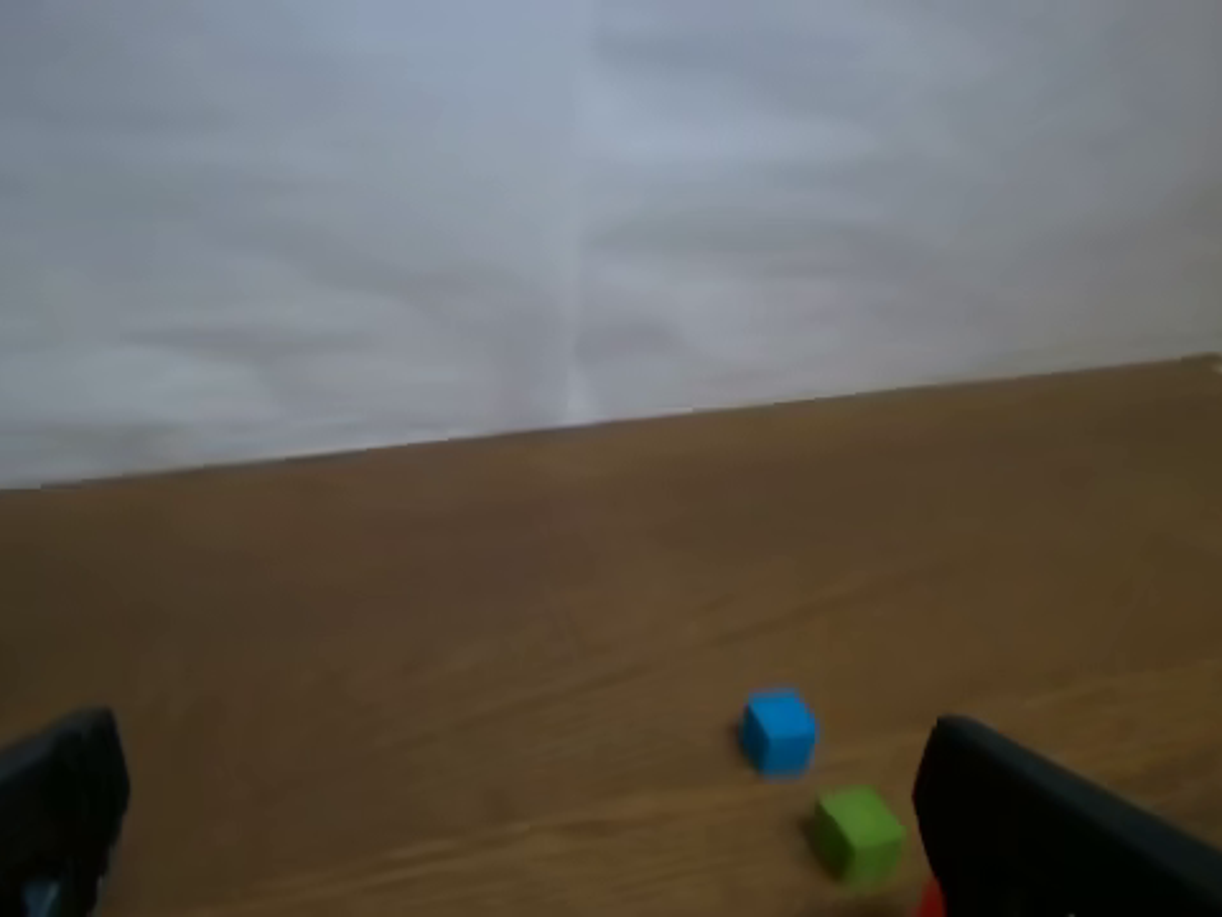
How much jaw opening does the blue cube at column 780, row 727 require?
3.5 centimetres.
